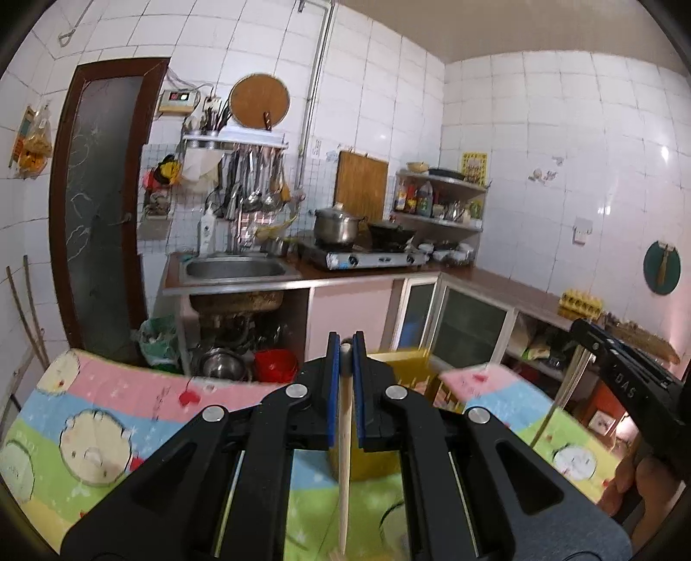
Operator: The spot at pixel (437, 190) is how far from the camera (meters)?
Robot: 1.947 m
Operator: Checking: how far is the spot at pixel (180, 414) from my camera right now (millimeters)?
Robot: 315 mm
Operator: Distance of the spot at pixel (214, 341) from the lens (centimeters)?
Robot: 131.4 cm
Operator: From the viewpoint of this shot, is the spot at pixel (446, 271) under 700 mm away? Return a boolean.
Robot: false
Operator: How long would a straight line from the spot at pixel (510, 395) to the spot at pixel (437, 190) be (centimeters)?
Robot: 180.7 cm
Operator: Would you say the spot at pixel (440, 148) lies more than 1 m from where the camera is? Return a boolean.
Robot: true
